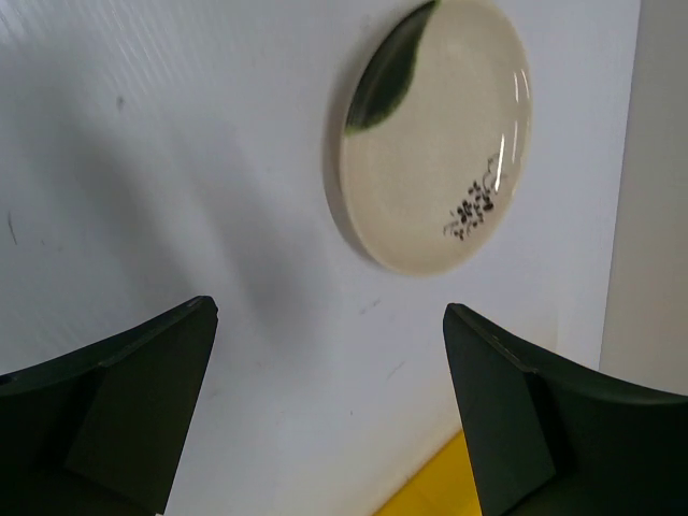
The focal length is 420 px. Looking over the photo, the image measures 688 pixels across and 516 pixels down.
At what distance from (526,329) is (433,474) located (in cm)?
16.2

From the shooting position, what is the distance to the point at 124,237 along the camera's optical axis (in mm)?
167

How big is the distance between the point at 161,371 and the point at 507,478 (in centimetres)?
8.7

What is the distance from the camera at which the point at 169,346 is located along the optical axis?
0.11m

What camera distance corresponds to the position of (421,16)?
211mm

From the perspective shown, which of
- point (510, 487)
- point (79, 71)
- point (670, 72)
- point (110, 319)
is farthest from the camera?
point (670, 72)

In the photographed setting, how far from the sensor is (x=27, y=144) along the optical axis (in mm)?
140

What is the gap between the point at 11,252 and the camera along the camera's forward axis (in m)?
0.15

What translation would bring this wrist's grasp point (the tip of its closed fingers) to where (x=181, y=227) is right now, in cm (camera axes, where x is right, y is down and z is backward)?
(-6.3, -3.1, -3.0)

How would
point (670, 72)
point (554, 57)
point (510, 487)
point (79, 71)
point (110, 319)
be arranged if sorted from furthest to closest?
1. point (670, 72)
2. point (554, 57)
3. point (110, 319)
4. point (79, 71)
5. point (510, 487)

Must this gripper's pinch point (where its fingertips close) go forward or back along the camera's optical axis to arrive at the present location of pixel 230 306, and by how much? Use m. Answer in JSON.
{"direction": "forward", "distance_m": 0.056}

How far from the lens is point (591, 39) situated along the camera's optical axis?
0.32 metres

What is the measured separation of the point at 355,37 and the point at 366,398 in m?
0.22

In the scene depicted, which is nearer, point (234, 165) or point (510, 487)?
point (510, 487)

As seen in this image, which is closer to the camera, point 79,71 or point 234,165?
point 79,71

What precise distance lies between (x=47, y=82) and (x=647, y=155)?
478 millimetres

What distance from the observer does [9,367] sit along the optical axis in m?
0.16

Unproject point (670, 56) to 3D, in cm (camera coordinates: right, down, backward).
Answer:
(27.5, -17.4, -35.3)

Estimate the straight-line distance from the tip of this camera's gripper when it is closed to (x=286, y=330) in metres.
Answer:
0.09

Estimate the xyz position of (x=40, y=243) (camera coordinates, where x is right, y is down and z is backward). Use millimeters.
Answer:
(-110, -7, -151)

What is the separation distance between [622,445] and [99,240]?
0.17 meters

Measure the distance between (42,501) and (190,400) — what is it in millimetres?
59

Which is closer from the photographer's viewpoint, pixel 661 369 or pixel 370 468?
pixel 370 468

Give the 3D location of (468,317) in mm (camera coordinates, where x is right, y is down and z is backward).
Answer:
(37, 16, -125)

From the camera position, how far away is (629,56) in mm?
368

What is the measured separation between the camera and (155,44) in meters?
0.15

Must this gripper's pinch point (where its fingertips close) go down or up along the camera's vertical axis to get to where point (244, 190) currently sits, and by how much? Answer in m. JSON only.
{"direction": "up", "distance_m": 0.049}
